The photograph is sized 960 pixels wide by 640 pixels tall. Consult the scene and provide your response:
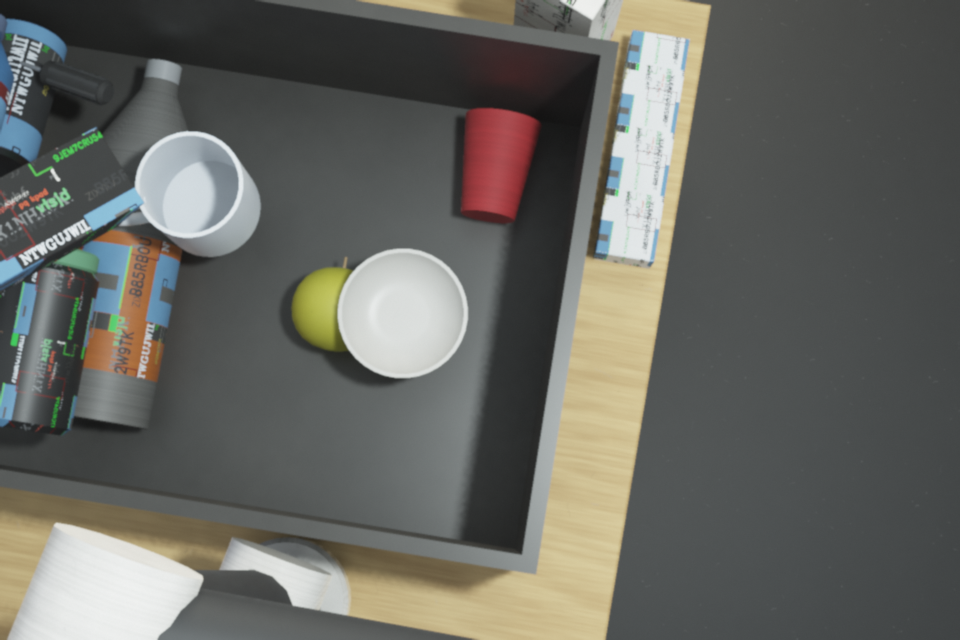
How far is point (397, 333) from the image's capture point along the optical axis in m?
1.286

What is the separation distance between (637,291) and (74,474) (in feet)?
1.686

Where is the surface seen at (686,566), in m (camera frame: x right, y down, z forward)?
(0.299, 0.356, 2.239)

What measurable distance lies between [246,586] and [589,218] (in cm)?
36.8

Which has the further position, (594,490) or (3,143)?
(594,490)

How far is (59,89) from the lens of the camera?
49.48 inches

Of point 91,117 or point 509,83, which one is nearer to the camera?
point 509,83

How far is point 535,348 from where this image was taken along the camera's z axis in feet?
4.432

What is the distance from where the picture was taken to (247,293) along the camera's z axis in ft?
4.449

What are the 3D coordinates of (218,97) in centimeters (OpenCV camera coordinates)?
(-23.3, -19.8, 137.8)

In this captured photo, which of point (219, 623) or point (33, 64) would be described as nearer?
point (219, 623)

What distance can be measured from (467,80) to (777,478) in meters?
1.149

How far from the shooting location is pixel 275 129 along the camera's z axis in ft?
4.511

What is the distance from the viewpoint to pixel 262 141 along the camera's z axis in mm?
1373

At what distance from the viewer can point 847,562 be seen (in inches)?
88.20

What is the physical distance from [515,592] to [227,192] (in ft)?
1.370

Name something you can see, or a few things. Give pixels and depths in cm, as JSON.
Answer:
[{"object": "bowl", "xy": [402, 313], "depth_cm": 128.8}, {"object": "mug", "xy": [197, 194], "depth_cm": 128.3}]

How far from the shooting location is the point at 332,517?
1.332 m
